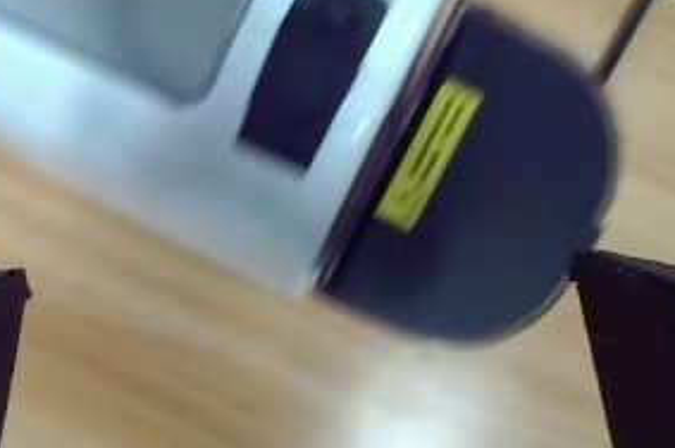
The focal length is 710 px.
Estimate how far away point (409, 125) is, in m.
0.22
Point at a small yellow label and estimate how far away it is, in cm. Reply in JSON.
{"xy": [435, 146], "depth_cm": 21.8}
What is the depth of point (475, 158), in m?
0.22
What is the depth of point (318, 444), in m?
0.39
